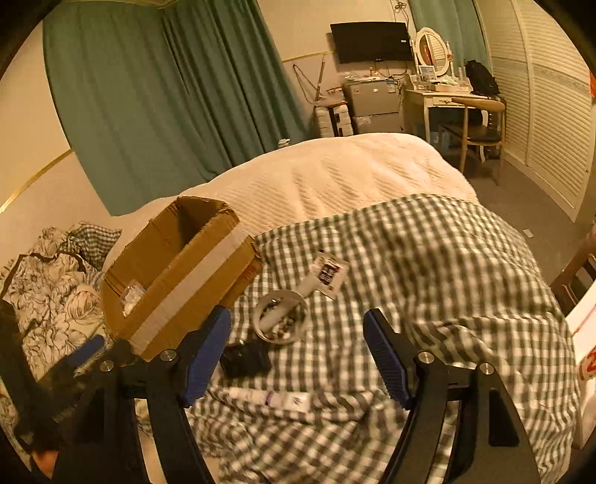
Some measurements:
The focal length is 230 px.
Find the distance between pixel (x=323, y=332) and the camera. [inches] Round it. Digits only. 13
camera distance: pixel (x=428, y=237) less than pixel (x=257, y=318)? Yes
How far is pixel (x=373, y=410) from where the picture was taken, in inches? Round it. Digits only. 7
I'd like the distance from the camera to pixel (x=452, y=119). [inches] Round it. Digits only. 59
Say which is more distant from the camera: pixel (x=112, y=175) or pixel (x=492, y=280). pixel (x=112, y=175)
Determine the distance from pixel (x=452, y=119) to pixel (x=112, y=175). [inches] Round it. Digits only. 104
